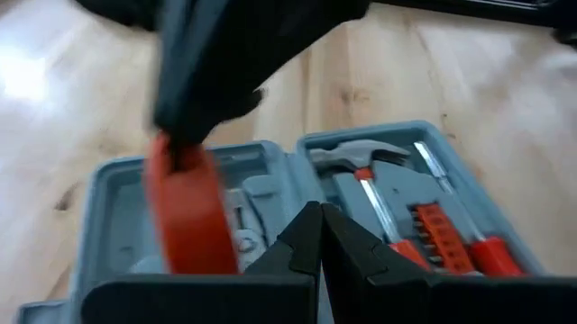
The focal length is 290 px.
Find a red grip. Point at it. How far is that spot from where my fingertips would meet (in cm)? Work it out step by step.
Where the fingertips would meet: pixel (317, 215), depth ≈ 11.0 cm
Red grip: pixel (489, 252), depth ≈ 18.2 cm
Ahead = object depth - fingertip depth = 18.2 - 11.0 = 7.2 cm
Right of the fingertips ≈ 11.6 cm
Down from the fingertips ≈ 3.7 cm
Distance = √(ahead² + right² + down²) = √(7.2² + 11.6² + 3.7²) = 14.1 cm
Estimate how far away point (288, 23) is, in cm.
9.4
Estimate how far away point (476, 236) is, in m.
0.196
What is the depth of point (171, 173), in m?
0.086
